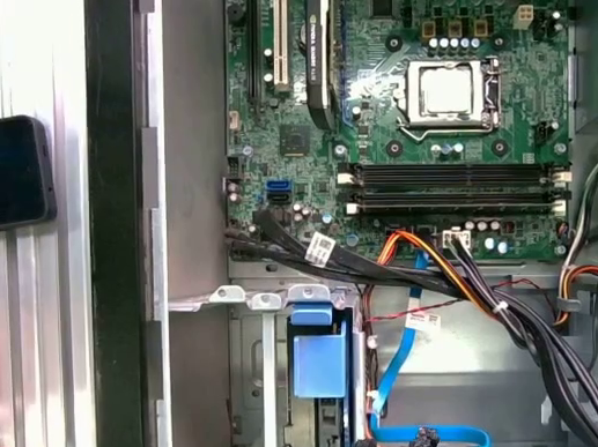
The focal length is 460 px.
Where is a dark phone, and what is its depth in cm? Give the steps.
Pixel: (26, 196)
Opposite edges: (26, 117), (26, 224)
Size in the image = 224 - 117 = 107 px
Actual size ~ 7.8 cm
Depth = focal length * actual size / size in the image = 460 * 7.8 / 107 = 33.5 cm
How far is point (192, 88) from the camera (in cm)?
26.5
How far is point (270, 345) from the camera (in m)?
0.193
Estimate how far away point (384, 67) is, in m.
0.323
